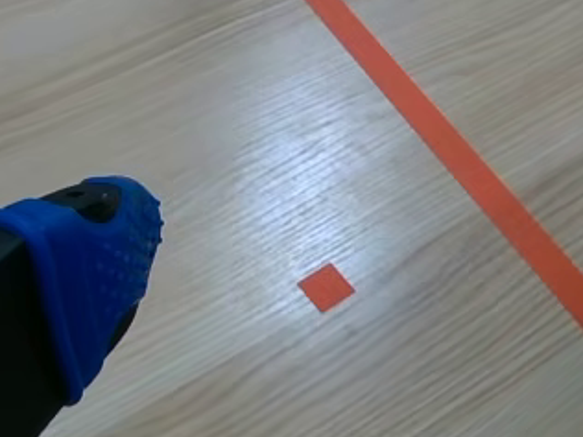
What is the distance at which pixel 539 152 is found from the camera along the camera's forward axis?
38.1 centimetres

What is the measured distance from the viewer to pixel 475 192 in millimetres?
369

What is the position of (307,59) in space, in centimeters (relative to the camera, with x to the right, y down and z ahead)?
(0.9, -9.1, 41.1)

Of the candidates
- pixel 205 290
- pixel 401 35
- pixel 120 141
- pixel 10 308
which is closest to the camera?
pixel 10 308

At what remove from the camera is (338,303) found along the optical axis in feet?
1.125

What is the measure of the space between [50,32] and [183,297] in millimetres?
184

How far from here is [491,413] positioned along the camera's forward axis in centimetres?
31.8

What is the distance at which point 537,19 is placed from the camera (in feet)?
1.394

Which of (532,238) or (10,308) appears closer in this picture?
(10,308)

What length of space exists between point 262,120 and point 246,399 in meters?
0.148

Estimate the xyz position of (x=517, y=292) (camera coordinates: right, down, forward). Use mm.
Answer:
(109, 36, 344)

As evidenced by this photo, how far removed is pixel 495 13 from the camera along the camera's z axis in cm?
42.7

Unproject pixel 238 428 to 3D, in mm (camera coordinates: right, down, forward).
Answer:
(-22, 89, 318)

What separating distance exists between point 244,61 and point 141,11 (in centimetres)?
7.2

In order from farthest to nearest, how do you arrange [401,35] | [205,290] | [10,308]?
1. [401,35]
2. [205,290]
3. [10,308]

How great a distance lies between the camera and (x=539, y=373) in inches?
12.81

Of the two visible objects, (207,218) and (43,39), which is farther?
(43,39)

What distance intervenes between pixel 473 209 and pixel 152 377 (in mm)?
174

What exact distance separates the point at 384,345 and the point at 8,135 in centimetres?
22.2

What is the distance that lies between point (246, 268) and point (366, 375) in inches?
2.99

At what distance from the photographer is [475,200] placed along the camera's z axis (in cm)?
36.8

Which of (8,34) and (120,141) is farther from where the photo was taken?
(8,34)

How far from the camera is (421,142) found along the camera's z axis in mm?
384
